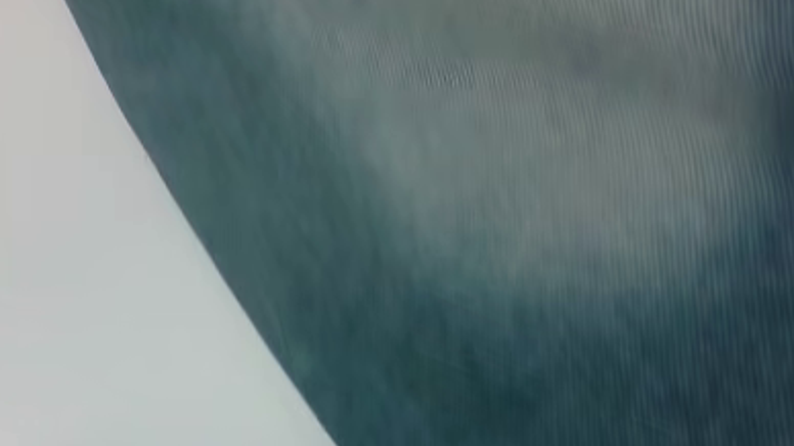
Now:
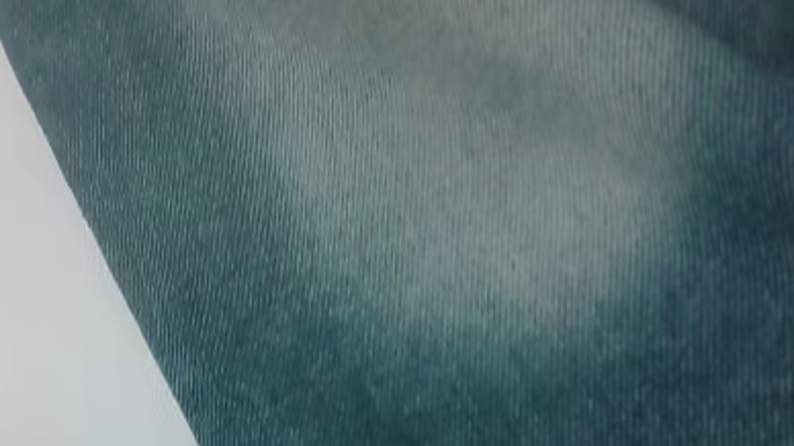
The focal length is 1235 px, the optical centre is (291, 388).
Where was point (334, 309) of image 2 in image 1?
[439, 288]
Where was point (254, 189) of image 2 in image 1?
[352, 185]
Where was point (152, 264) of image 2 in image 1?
[261, 268]
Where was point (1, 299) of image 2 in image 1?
[121, 322]
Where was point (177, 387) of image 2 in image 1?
[296, 377]
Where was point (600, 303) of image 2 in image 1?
[700, 247]
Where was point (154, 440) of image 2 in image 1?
[278, 435]
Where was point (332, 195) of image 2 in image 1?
[427, 181]
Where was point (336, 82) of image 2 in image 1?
[421, 76]
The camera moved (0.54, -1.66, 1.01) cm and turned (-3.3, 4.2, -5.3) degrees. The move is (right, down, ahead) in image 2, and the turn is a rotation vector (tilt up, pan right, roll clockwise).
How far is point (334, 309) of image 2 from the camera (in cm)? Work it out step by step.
In image 1: (439, 288)
Lens distortion: small
Without the rotation = (439, 288) rotated by (3.3, -4.2, 5.3) degrees = (360, 227)
Disparity in y = 227 - 309 = -82 px
Pixels from centre = 227 - 388 = -161 px
Depth = (focal length * move down - pixels from centre * move ahead) / disparity = (1235 * (-1.66) - (-161) * 1.01) / (-82) = (-2050.1 - (-162.61)) / (-82) = -1887.49 / (-82) = 23.0 cm
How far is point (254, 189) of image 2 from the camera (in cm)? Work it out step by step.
In image 1: (352, 185)
Lens distortion: small
Without the rotation = (352, 185) rotated by (3.3, -4.2, 5.3) degrees = (284, 114)
Disparity in y = 114 - 189 = -75 px
Pixels from centre = 114 - 388 = -274 px
Depth = (focal length * move down - pixels from centre * move ahead) / disparity = (1235 * (-1.66) - (-274) * 1.01) / (-75) = (-2050.1 - (-276.74)) / (-75) = -1773.36 / (-75) = 23.6 cm
